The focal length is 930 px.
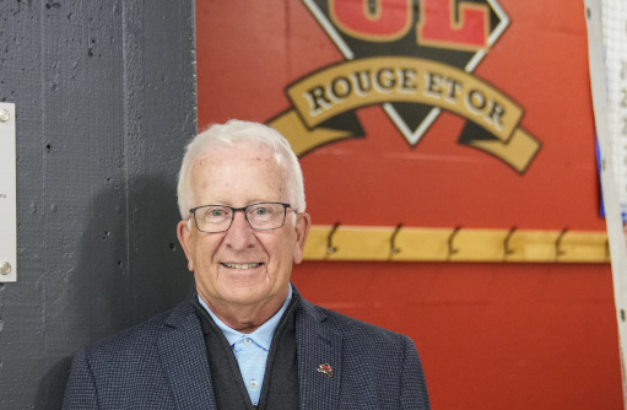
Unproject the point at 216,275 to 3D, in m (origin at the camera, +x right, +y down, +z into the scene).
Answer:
(-0.17, 0.12, 1.62)

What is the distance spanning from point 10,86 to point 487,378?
2.19 metres

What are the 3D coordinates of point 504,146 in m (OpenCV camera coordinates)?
(0.68, -0.21, 3.39)

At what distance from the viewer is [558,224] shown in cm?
351

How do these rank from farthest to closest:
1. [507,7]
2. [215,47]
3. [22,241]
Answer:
[507,7]
[215,47]
[22,241]

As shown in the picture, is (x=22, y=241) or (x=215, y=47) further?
(x=215, y=47)

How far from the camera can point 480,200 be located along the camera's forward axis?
10.9ft

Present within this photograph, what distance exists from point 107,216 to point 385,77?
1683 mm

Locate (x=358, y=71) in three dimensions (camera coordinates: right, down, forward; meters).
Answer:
(0.15, -0.45, 3.13)

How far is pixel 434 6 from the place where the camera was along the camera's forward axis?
3285 mm

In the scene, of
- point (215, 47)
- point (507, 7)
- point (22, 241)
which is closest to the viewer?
point (22, 241)

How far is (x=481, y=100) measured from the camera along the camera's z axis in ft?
11.0

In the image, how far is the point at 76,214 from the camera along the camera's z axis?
1.65 metres

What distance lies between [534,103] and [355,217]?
2.88 feet

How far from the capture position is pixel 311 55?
3047 mm

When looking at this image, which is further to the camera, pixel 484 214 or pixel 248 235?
pixel 484 214

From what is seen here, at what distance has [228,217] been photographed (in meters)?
1.62

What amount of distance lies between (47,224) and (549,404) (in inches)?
92.1

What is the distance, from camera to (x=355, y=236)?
3029 millimetres

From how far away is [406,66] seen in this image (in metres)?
3.22

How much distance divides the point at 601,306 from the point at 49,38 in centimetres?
256

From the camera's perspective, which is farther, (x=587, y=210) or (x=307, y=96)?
(x=587, y=210)

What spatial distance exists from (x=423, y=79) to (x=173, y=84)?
1622mm
